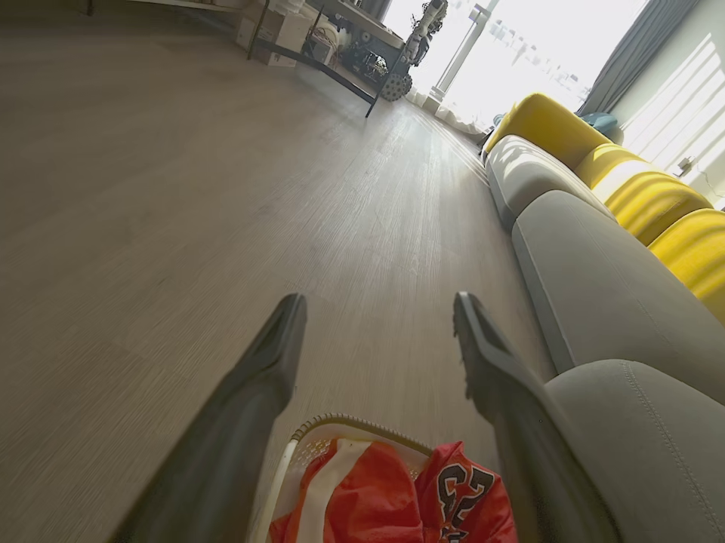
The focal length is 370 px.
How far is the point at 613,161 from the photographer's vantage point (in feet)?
7.64

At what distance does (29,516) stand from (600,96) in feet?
14.86

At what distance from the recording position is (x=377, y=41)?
3.14 m

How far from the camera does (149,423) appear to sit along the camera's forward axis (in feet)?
1.70

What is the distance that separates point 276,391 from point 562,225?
1.55 m

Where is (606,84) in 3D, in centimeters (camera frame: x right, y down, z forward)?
(238.9, -184.2, 336.0)

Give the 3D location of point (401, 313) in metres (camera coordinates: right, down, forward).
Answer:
(0.101, 0.109, 0.967)

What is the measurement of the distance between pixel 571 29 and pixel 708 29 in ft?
3.60

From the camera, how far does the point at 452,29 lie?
3.43 metres

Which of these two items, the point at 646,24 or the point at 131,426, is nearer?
the point at 131,426

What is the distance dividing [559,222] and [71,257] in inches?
59.24

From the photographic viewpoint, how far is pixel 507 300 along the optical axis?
1323mm

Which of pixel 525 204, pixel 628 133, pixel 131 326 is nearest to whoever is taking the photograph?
pixel 131 326

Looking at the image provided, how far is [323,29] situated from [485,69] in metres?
1.74

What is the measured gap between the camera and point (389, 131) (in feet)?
7.77

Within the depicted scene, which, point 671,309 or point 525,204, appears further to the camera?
point 525,204

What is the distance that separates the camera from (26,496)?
1.329 ft

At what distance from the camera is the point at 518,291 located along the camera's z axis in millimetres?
1433

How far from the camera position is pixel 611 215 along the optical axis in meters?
1.84

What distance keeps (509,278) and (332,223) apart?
79.3 cm

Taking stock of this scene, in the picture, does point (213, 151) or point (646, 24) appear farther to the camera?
point (646, 24)

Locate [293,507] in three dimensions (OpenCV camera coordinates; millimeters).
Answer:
(-80, 274, 438)

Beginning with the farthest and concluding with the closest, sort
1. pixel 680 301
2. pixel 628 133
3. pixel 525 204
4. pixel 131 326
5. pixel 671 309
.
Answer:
pixel 628 133
pixel 525 204
pixel 680 301
pixel 671 309
pixel 131 326
